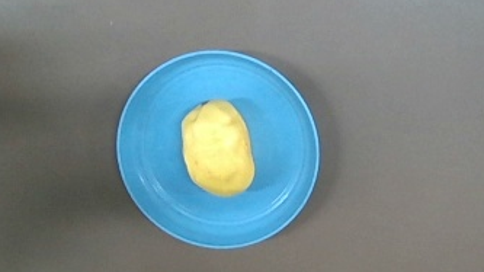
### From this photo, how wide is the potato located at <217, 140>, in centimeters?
I'd estimate 6.2 cm.

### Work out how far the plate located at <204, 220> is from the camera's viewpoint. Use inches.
22.5 in, roughly.

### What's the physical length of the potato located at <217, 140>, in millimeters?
About 90 mm.

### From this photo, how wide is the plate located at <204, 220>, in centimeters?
Maybe 19.7 cm.

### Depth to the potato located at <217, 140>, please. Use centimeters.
The depth is 50.6 cm.

